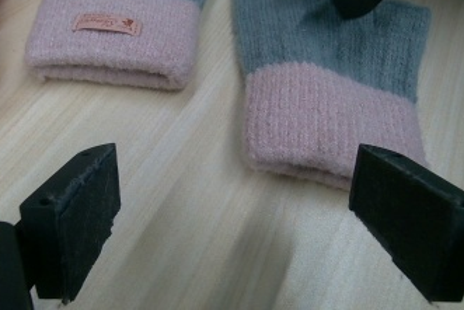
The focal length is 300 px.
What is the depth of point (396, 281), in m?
0.120
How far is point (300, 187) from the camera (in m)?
0.134
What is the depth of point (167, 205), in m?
0.126
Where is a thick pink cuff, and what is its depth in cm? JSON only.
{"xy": [317, 114], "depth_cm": 13.0}
